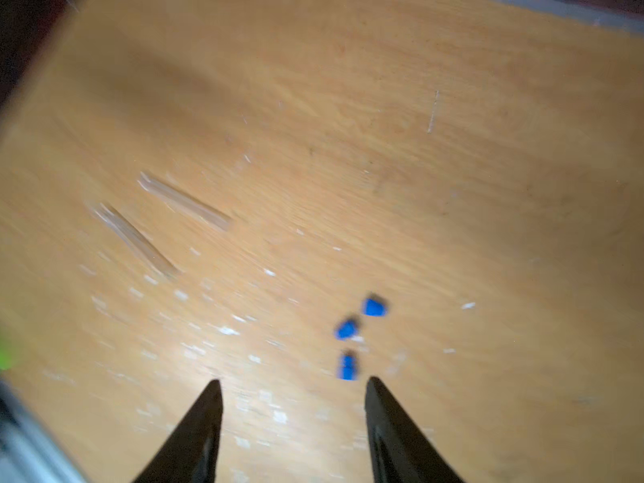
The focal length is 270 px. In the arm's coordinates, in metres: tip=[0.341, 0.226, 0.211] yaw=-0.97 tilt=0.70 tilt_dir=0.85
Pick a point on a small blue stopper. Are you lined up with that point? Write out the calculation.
Small blue stopper: at (374, 309)
Where the gripper would land, going straight down: (326, 333)
Offset right in the picture ≈ 0.050 m
Offset up in the picture ≈ 0.024 m
Picture right, in the arm's axes = (cos(yaw), sin(yaw)) = (cos(-0.97), sin(-0.97)) = (0.565, -0.825)
Picture up, in the arm's axes = (-sin(yaw), cos(yaw)) = (0.825, 0.565)
Move = offset right × picture right + offset up × picture up = 0.050 × (0.565, -0.825) + 0.024 × (0.825, 0.565) = (0.048, -0.028) m
Target = tip + move = (0.341, 0.226) + (0.048, -0.028) = (0.389, 0.198) m
Length of the move = √(0.048² + (-0.028)²) = 0.056 m
Lined up (within 0.02 m)? 0.056 ≥ 0.02, so no
